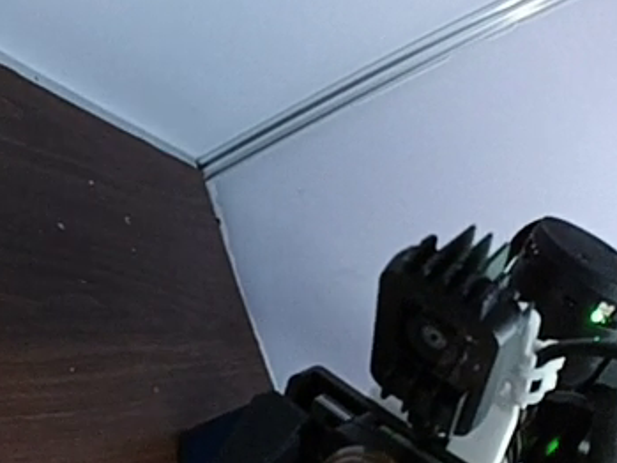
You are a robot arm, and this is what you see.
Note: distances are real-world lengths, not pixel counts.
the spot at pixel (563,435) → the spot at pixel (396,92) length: 26.0 inches.
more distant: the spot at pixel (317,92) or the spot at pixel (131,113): The spot at pixel (317,92).
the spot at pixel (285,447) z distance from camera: 6.8 inches.
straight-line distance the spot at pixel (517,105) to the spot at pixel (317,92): 11.3 inches.
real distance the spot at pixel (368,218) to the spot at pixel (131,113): 13.6 inches.
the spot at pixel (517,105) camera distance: 30.3 inches.
